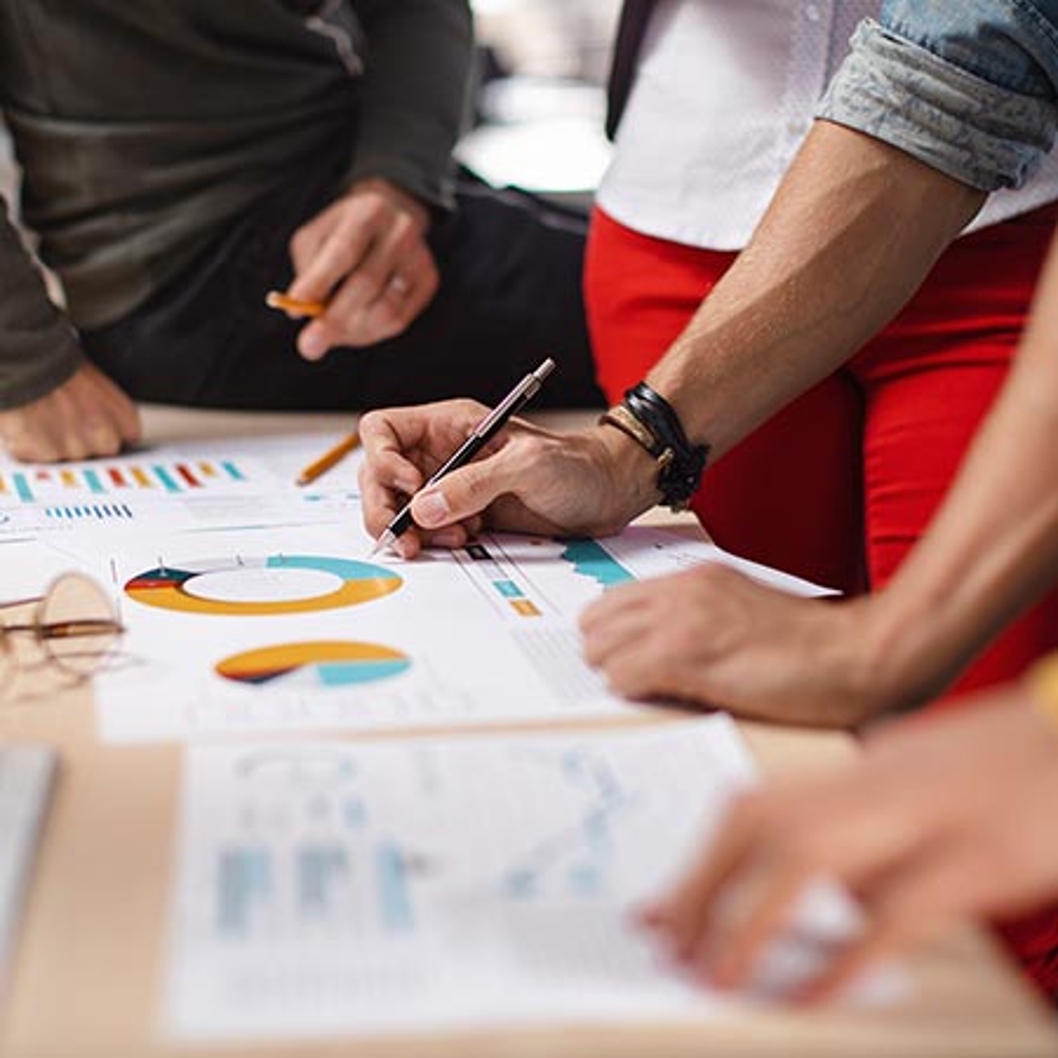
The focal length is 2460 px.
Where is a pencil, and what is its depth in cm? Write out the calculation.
Position in the image: (327, 459)
Opposite edges: (297, 483), (358, 436)
Apparent size = sqrt((358 - 297)**2 + (483 - 436)**2) = 77 px
True size ~ 4.6 cm
Depth = focal length * true size / apparent size = 2460 * 4.6 / 77 = 147.0 cm
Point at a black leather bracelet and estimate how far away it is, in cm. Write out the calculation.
Position in the image: (668, 445)
Opposite edges: (640, 384), (690, 501)
Apparent size = sqrt((690 - 640)**2 + (501 - 384)**2) = 127 px
True size ~ 6.7 cm
Depth = focal length * true size / apparent size = 2460 * 6.7 / 127 = 129.8 cm
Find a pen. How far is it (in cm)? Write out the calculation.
Position in the image: (471, 445)
Opposite edges: (372, 553), (553, 360)
Apparent size = sqrt((553 - 372)**2 + (553 - 360)**2) = 265 px
True size ~ 13.5 cm
Depth = focal length * true size / apparent size = 2460 * 13.5 / 265 = 125.3 cm
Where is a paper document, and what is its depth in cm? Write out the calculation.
Position in the image: (365, 628)
Opposite edges: (125, 650), (809, 586)
Apparent size = sqrt((809 - 125)**2 + (650 - 586)**2) = 687 px
True size ~ 31.0 cm
Depth = focal length * true size / apparent size = 2460 * 31.0 / 687 = 111.0 cm
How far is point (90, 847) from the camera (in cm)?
92.5
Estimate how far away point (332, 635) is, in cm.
110.1
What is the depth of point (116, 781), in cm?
96.7
